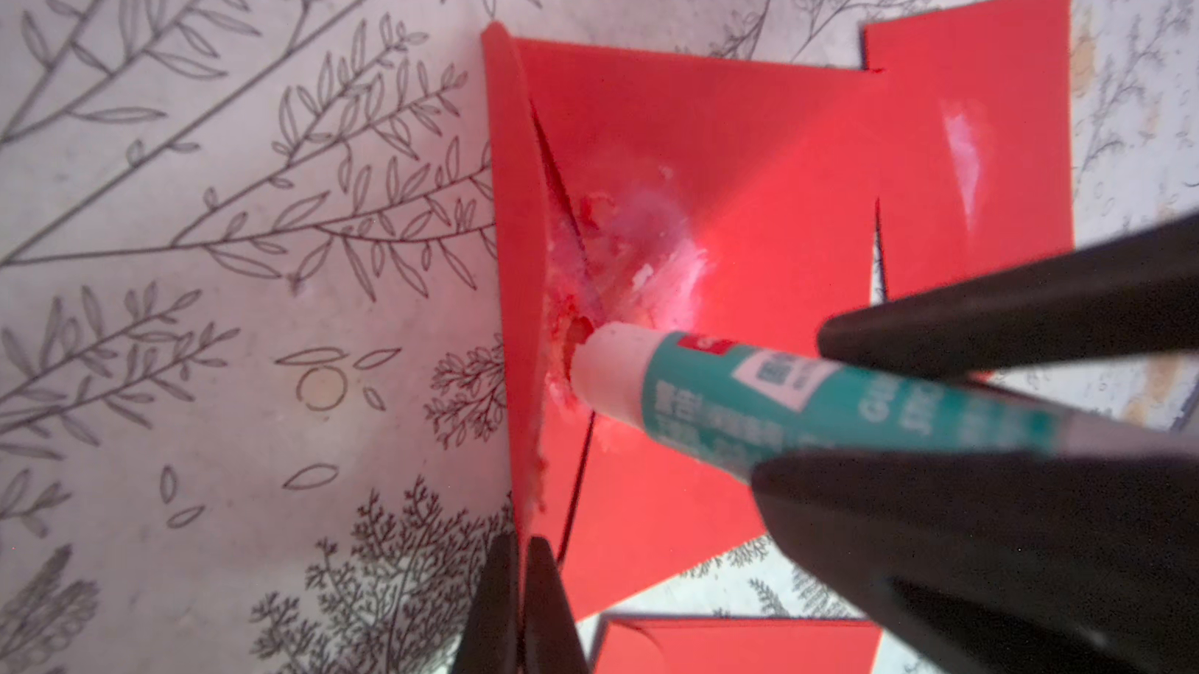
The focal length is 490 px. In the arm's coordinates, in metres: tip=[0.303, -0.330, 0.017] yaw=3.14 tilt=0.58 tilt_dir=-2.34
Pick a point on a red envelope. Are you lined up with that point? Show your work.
Red envelope: pixel (724, 159)
Where the gripper would land: (534, 553)
Offset right in the picture ~ 0.042 m
Offset up in the picture ~ 0.072 m
Picture right, in the arm's axes = (cos(yaw), sin(yaw)) = (cos(3.14), sin(3.14)) = (-1.000, 0.002)
Picture up, in the arm's axes = (-sin(yaw), cos(yaw)) = (-0.002, -1.000)
Move = offset right * picture right + offset up * picture up = 0.042 * (-1.000, 0.002) + 0.072 * (-0.002, -1.000) = (-0.042, -0.072) m
Goal = tip + move = (0.303, -0.330) + (-0.042, -0.072) = (0.261, -0.402) m
Length of the move = sqrt((-0.042)**2 + (-0.072)**2) = 0.083 m
Lined up (within 0.02 m)? 0.083 >= 0.02, so no
